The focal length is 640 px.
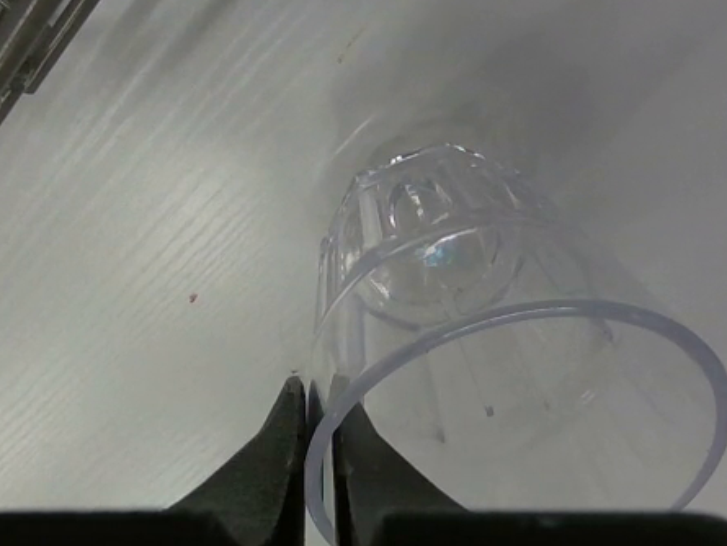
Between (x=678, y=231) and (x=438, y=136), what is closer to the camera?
(x=438, y=136)

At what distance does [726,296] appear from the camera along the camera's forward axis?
24.9cm

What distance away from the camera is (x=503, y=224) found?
0.679 feet

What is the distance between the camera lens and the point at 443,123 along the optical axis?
0.644ft

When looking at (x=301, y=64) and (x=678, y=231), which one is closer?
(x=301, y=64)

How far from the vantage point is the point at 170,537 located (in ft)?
0.11

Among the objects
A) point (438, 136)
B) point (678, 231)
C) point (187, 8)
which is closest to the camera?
point (187, 8)

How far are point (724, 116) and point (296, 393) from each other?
6.59 inches

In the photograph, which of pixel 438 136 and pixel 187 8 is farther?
pixel 438 136

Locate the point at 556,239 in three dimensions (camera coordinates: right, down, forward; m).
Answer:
(0.064, -0.011, 0.216)

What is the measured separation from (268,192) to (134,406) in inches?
4.00

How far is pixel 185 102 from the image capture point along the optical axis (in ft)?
0.59

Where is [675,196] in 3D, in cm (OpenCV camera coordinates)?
(10.5, -2.5, 22.2)

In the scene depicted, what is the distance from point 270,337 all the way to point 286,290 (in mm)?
21

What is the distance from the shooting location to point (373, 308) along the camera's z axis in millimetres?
202

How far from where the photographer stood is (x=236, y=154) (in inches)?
7.52

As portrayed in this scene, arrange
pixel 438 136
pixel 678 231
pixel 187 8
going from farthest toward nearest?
pixel 678 231 → pixel 438 136 → pixel 187 8

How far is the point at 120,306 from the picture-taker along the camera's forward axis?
0.697 ft

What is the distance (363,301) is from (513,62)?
0.275 feet

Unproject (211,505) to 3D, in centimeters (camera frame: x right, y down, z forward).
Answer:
(-1.8, 2.8, 7.5)

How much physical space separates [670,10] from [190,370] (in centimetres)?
19.2

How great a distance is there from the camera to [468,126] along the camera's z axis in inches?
7.80

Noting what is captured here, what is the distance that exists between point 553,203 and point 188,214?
119 mm
